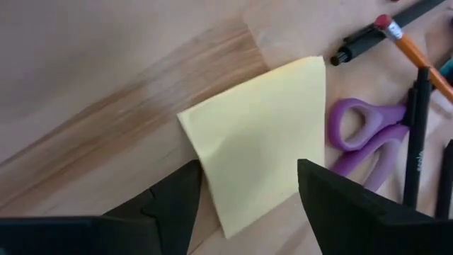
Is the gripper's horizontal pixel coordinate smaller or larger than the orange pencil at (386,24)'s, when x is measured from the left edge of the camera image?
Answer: smaller
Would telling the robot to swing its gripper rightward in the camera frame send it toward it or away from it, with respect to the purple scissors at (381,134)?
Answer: toward it
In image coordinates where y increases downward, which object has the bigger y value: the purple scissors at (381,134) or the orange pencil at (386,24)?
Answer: the purple scissors
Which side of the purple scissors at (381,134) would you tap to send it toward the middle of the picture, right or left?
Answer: right
